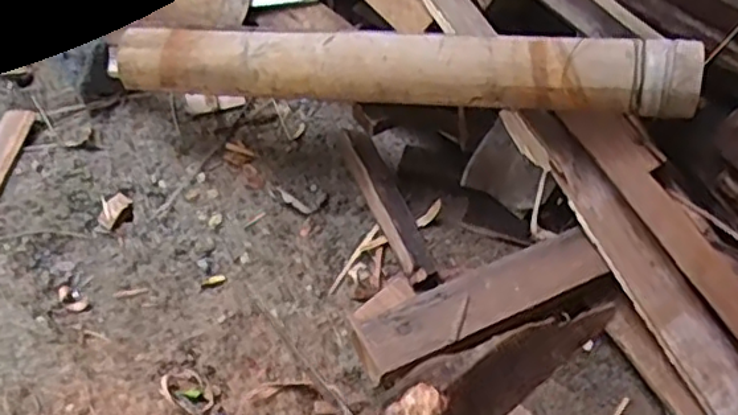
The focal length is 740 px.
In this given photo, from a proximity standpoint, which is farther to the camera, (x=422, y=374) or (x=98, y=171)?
(x=98, y=171)

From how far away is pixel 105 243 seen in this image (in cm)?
75.3

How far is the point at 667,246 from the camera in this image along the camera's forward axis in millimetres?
645

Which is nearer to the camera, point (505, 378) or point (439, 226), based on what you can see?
point (505, 378)

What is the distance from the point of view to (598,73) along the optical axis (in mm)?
618

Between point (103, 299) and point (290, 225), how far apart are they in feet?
0.64

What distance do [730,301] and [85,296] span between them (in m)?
0.59

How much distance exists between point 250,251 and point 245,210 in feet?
0.15

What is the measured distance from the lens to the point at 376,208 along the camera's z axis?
2.468ft

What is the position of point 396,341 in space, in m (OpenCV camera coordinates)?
(0.023, 0.112, 0.619)

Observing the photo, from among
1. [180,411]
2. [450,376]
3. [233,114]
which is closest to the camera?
[450,376]

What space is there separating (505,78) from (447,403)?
0.932 feet

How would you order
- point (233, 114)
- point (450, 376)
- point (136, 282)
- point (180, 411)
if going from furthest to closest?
point (233, 114) > point (136, 282) > point (180, 411) > point (450, 376)

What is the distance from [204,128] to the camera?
81.3cm

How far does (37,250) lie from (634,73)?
0.58 meters

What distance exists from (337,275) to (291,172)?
0.418 feet

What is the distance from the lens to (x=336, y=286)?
0.73 meters

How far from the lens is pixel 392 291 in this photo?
2.252 feet

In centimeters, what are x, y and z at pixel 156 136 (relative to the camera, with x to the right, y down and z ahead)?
(-23.1, -7.7, 80.9)

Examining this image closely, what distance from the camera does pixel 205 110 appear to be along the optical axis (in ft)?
2.69

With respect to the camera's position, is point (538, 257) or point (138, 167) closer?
point (538, 257)

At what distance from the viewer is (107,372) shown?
0.68 metres

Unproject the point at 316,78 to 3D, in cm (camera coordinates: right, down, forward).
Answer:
(-4.8, -11.8, 67.9)
